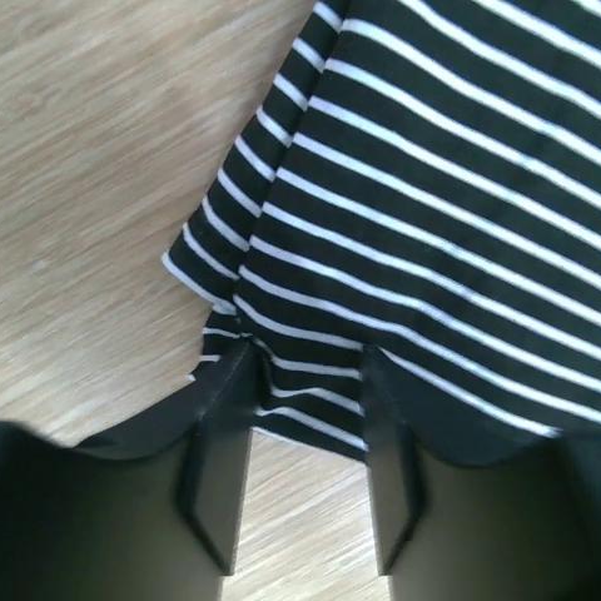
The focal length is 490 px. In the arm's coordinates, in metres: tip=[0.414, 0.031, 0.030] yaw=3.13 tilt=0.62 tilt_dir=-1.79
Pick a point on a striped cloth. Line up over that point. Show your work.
Striped cloth: pixel (465, 187)
Going straight down, the gripper lands at: (305, 359)
Offset right in the picture ~ 0.041 m
Offset up in the picture ~ 0.051 m
Picture right, in the arm's axes = (cos(yaw), sin(yaw)) = (cos(3.13), sin(3.13)) = (-1.000, 0.012)
Picture up, in the arm's axes = (-sin(yaw), cos(yaw)) = (-0.012, -1.000)
Move = offset right * picture right + offset up * picture up = 0.041 * (-1.000, 0.012) + 0.051 * (-0.012, -1.000) = (-0.042, -0.051) m
New position = tip + move = (0.414, 0.031) + (-0.042, -0.051) = (0.372, -0.020) m
Length of the move = sqrt((-0.042)**2 + (-0.051)**2) = 0.066 m
Lined up before the move (within 0.02 m)? 0.066 >= 0.02, so no
